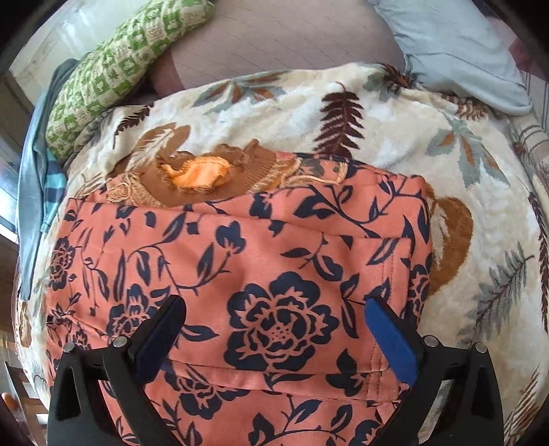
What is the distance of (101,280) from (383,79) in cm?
44.4

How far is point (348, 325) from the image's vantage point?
125mm

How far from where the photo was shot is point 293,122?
0.218m

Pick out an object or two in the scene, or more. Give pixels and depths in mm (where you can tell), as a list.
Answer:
- pink quilted sheet [281,41]
- light blue pillow [456,51]
- green-checked cushion [113,75]
- leaf-patterned blanket [394,144]: 195 mm

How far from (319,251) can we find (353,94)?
22.6 cm

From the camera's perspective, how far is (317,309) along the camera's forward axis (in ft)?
0.436

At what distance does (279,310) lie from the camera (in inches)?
5.38

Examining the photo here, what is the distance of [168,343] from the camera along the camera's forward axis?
0.078 m

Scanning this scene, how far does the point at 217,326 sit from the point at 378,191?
163 millimetres

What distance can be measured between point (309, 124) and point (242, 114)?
0.303ft

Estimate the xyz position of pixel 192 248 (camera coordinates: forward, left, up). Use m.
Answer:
(0.159, 0.064, -0.010)

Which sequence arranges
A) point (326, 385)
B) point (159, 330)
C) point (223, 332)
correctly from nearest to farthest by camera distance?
point (159, 330) < point (326, 385) < point (223, 332)

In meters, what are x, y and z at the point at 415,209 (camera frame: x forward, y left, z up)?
(0.136, -0.110, 0.021)

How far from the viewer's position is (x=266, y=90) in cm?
26.8

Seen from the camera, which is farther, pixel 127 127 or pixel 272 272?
pixel 127 127

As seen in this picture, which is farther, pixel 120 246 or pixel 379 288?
pixel 120 246

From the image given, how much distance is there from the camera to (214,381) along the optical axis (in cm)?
11.4

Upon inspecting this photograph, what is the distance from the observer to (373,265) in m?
0.135
